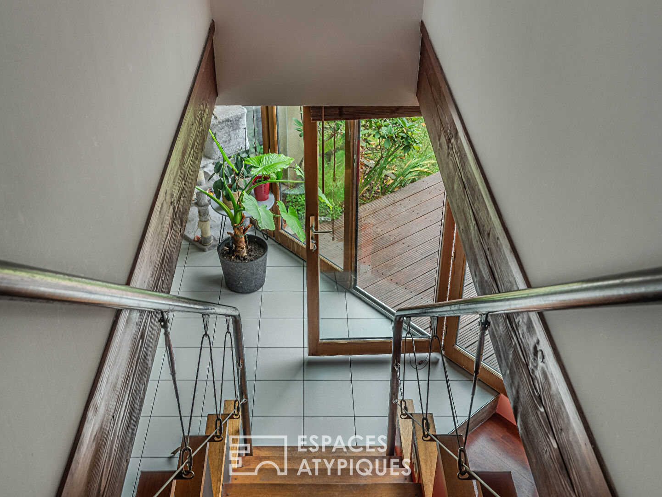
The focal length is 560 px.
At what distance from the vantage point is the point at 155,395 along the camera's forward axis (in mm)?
3577

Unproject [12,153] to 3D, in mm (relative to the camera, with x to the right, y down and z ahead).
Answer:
(-489, -146, 852)

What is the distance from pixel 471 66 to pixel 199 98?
1.16 m

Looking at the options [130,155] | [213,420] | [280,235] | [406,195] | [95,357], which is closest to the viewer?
[95,357]

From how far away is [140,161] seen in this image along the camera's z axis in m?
1.55

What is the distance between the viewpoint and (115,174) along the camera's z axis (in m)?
1.32

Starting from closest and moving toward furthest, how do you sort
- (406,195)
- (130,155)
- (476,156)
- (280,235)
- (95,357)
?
(95,357) → (130,155) → (476,156) → (406,195) → (280,235)

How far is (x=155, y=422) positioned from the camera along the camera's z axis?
3395mm

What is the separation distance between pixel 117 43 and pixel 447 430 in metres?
2.85

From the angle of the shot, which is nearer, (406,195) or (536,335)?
(536,335)

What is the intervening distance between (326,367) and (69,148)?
9.89 ft

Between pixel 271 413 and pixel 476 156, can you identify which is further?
pixel 271 413

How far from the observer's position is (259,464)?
9.35 feet

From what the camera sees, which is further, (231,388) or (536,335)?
(231,388)

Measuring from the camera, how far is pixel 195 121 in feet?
7.60

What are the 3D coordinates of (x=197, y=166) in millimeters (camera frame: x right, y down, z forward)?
(-552, -338, 2314)

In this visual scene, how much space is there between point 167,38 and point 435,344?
106 inches

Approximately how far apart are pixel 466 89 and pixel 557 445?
1296 millimetres

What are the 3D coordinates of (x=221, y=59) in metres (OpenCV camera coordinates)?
(-0.56, -0.97, 2.87)

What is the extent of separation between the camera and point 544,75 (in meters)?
1.37

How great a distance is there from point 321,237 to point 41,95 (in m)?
2.72

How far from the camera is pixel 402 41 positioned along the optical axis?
284 cm

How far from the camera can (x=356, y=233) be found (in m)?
3.63
